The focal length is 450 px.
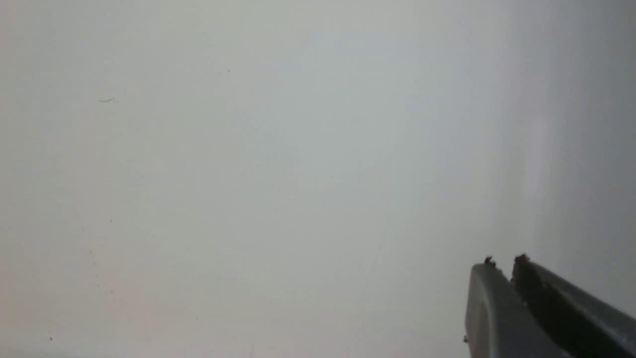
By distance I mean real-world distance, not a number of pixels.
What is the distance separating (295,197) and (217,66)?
136 millimetres

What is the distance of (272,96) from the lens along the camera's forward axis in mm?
401

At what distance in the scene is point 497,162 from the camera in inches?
15.51

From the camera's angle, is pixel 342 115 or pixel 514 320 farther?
pixel 342 115

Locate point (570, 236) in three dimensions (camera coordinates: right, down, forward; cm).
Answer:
(21.2, 4.3, 39.6)

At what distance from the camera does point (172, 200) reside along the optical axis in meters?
0.42

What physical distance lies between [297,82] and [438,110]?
12.6cm

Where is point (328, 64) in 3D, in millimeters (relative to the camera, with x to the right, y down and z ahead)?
(1, -107, 394)

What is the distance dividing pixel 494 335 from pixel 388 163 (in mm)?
322

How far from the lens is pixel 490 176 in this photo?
396 mm

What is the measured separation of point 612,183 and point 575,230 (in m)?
0.05

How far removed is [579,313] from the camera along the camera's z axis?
0.09 m

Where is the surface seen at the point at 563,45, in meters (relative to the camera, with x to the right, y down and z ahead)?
(0.198, -0.118, 0.380)

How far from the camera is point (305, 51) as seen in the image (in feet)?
1.29

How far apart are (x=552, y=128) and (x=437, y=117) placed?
3.86 inches

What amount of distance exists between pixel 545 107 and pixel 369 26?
0.541 feet

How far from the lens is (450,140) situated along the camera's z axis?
39.5cm

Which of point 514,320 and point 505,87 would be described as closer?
point 514,320

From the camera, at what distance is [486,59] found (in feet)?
1.26

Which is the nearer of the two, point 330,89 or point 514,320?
point 514,320

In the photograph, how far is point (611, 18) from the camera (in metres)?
0.38
